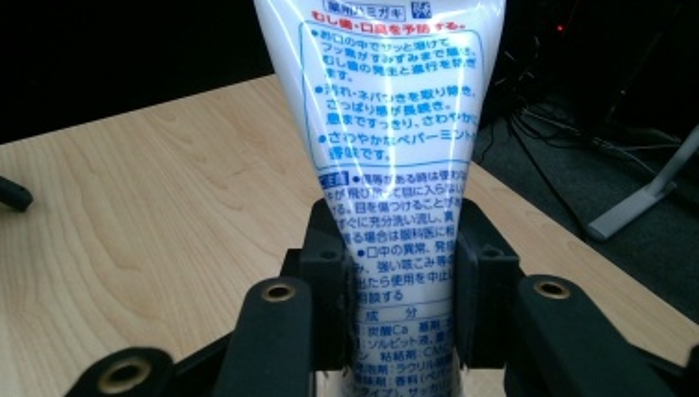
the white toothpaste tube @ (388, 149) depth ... 3.3 inches
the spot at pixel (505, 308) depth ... 3.0 inches
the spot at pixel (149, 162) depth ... 15.9 inches
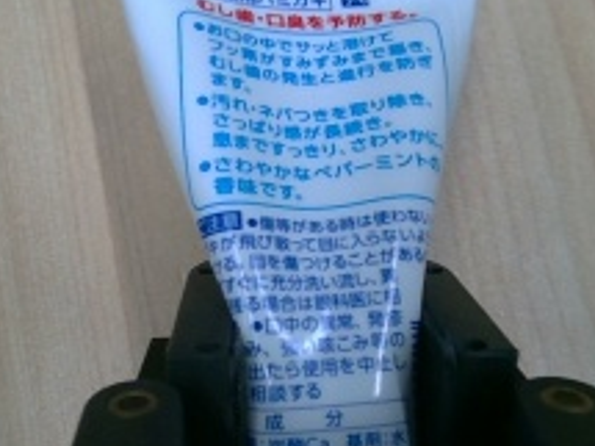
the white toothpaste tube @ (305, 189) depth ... 3.3 inches
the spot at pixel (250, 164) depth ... 3.3 inches
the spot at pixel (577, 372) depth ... 4.8 inches
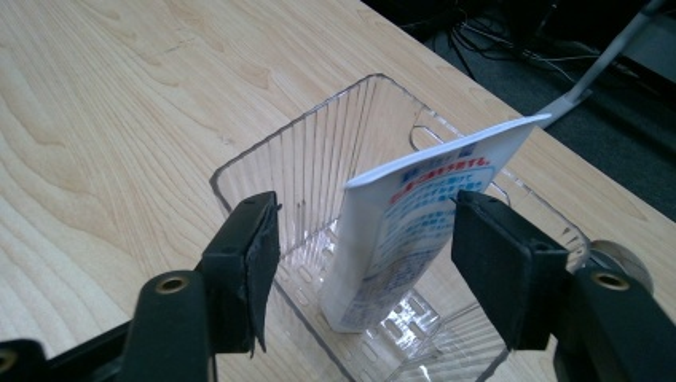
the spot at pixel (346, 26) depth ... 15.0 inches
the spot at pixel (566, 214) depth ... 10.9 inches
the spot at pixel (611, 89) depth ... 59.1 inches
